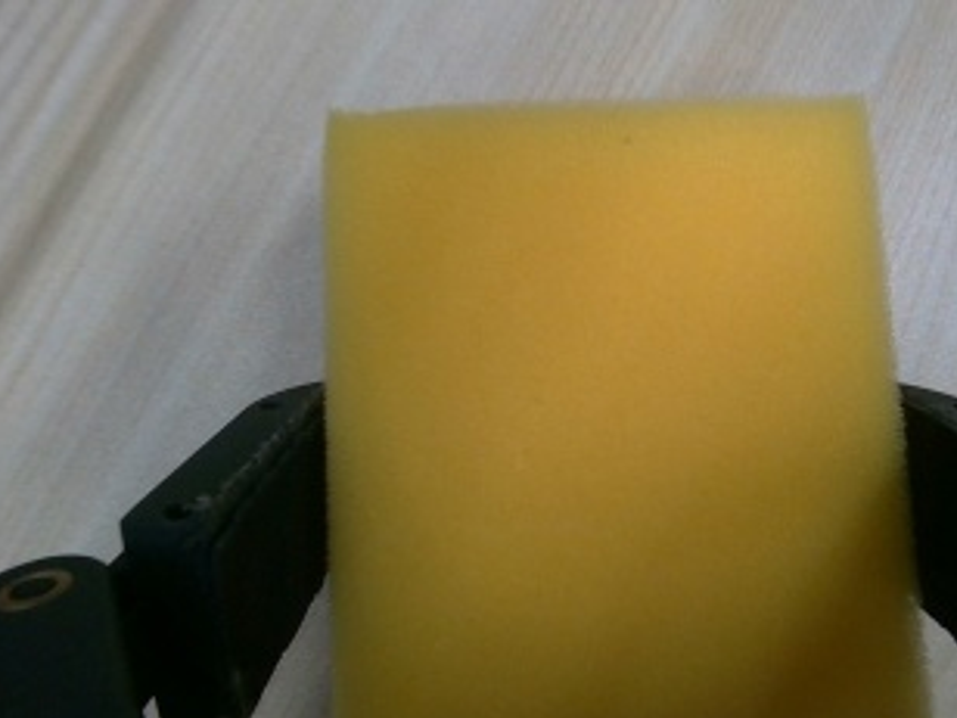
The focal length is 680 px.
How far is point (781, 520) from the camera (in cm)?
7.5
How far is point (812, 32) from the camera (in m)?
0.119
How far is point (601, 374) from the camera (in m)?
0.075
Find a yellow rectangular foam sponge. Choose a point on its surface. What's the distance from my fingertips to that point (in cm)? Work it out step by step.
Where the fingertips would meet: pixel (608, 411), depth ≈ 11.2 cm
Yellow rectangular foam sponge: pixel (622, 557), depth ≈ 7.4 cm
Ahead = object depth − fingertip depth = 7.4 − 11.2 = -3.8 cm
Right of the fingertips ≈ -0.2 cm
Down from the fingertips ≈ 1.4 cm
Total distance = √(ahead² + right² + down²) = √((-3.8)² + (-0.2)² + 1.4²) = 4.1 cm
